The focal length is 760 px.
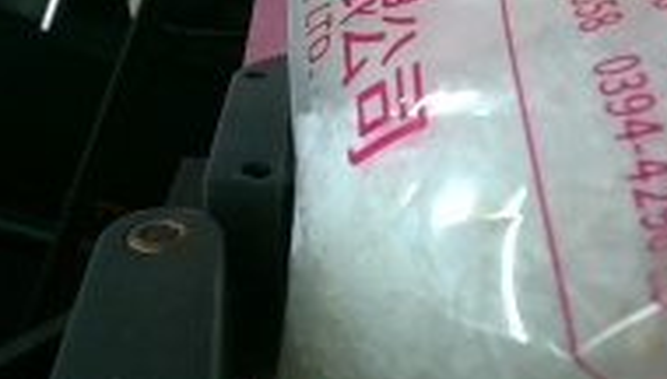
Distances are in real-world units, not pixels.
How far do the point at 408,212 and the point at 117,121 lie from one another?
1.190 m

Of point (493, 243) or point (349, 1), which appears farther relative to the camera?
point (349, 1)

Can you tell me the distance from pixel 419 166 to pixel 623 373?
0.026 meters

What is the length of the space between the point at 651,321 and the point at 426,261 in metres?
0.019

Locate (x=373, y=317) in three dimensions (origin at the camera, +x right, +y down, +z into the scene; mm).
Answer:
(4, 12, 73)

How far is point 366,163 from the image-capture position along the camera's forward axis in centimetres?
7.7

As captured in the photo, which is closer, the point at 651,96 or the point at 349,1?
the point at 651,96

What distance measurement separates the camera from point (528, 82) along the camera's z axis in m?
0.075

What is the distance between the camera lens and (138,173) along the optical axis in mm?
1985

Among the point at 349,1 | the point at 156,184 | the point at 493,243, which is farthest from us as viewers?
the point at 156,184

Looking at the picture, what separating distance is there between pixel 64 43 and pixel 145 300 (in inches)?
66.91

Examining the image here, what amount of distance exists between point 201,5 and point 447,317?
1843 mm

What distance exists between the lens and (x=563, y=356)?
2.46 inches

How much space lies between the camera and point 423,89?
80mm

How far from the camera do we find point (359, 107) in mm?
82

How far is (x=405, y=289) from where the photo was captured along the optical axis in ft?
0.233

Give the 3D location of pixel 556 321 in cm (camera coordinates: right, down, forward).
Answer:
(1.8, 1.1, 6.3)

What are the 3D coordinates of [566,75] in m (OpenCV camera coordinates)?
(0.023, -0.011, 0.074)

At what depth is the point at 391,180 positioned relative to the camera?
0.246 feet

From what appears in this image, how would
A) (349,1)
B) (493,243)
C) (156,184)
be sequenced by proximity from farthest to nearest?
(156,184) → (349,1) → (493,243)

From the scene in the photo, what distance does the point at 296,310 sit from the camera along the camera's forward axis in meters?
0.079
